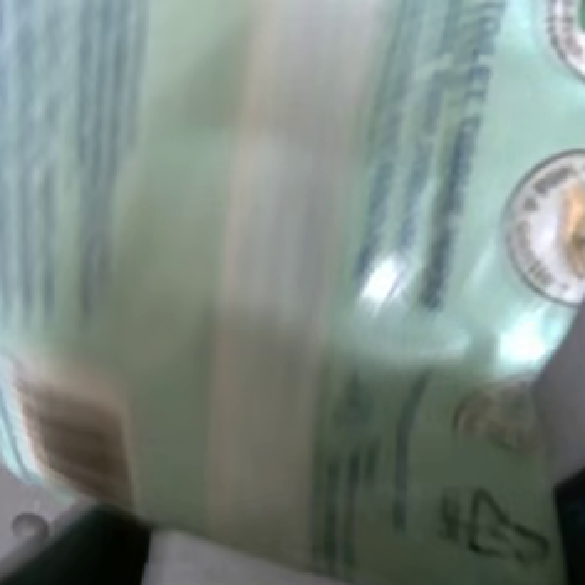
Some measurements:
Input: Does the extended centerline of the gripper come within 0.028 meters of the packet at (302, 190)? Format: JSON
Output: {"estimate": false}
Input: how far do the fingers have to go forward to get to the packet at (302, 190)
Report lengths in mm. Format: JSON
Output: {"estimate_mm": 27}
